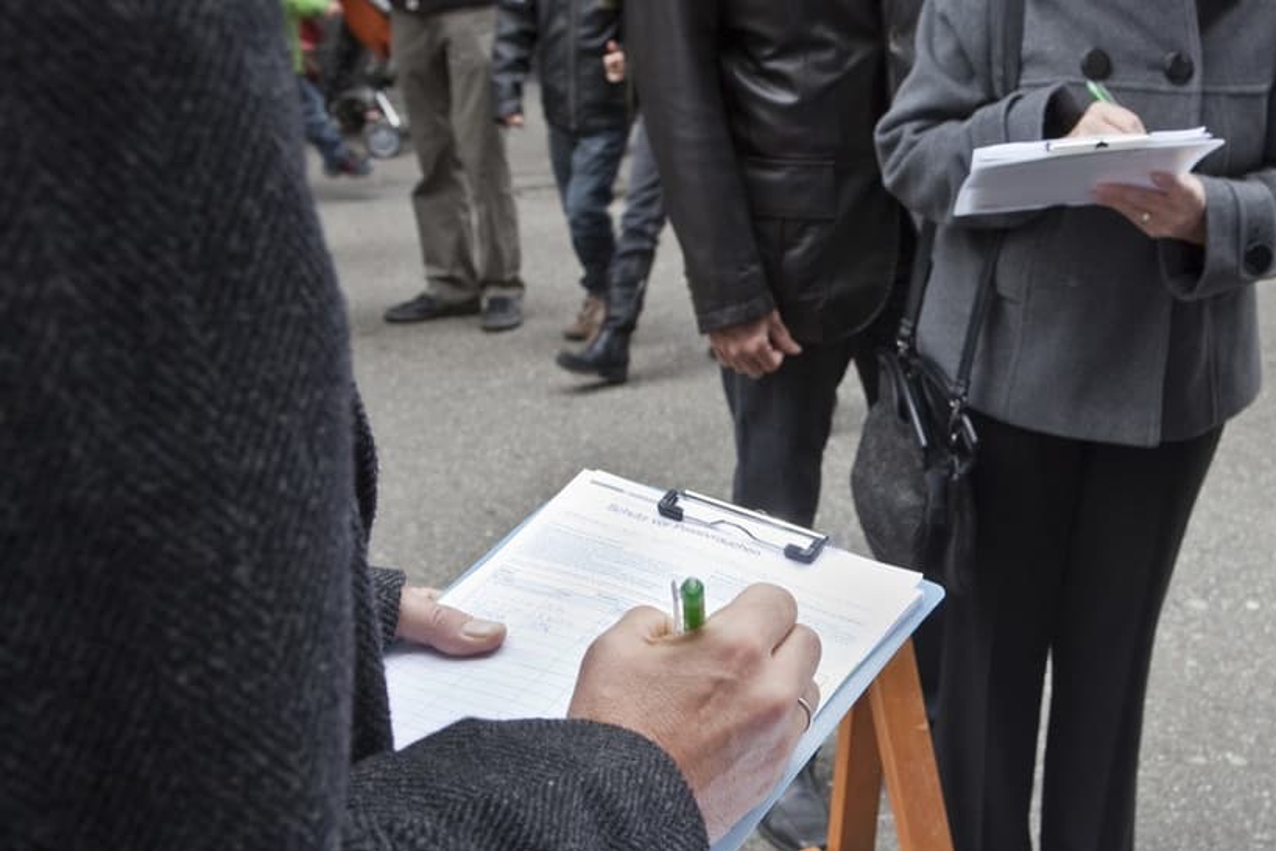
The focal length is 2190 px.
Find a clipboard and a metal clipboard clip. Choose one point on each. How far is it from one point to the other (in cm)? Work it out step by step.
Clipboard: at (633, 569), depth ≈ 102.6 cm
Metal clipboard clip: at (743, 524), depth ≈ 105.9 cm
Offset in the image plane ≈ 5.6 cm
Depth offset = 105.9 - 102.6 = 3.3 cm
Straight-line distance = √(offset in the image plane² + depth offset²) = √(5.6² + 3.3²) = 6.5 cm
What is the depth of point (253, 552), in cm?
68.4
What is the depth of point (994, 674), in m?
1.426
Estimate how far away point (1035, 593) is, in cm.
139.4
